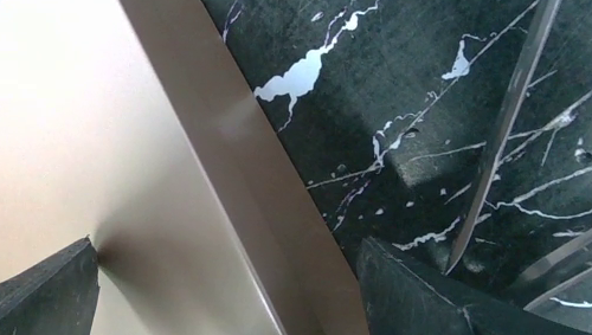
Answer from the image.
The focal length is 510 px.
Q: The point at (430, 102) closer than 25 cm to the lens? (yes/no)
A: yes
